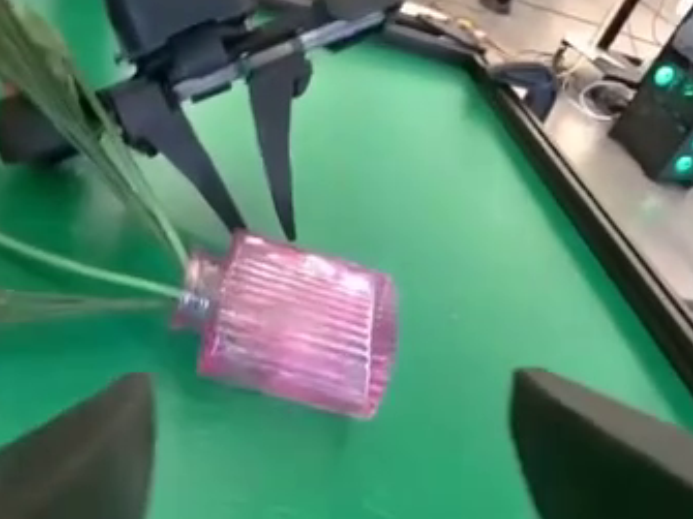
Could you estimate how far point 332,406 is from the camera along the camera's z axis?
255 millimetres

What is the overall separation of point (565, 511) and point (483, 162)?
46.0 cm

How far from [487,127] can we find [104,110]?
39.1cm

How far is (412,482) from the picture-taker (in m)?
0.260

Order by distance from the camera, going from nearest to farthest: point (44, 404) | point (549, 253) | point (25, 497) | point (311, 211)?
point (25, 497), point (44, 404), point (311, 211), point (549, 253)

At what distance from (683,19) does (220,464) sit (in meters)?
3.802

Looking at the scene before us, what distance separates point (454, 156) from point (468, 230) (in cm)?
10.3

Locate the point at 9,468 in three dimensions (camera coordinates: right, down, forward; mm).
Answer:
(-36, 22, 67)

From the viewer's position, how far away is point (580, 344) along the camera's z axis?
1.260 ft

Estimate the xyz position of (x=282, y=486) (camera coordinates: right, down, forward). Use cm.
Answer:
(-2.3, 8.1, 23.5)

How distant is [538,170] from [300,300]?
1.128ft

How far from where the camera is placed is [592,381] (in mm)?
359

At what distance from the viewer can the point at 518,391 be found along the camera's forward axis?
0.108 metres

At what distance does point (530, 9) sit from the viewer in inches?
176.15

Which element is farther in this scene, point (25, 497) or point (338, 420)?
point (338, 420)

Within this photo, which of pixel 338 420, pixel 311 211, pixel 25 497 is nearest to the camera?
pixel 25 497

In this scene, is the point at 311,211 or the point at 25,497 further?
the point at 311,211

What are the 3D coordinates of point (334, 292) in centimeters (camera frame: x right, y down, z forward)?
(-0.6, 1.3, 26.6)

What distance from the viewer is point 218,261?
0.861ft

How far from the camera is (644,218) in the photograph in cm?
282.5

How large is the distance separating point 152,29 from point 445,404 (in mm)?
199

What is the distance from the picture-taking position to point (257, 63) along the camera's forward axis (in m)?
0.286

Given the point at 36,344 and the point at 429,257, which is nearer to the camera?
the point at 36,344
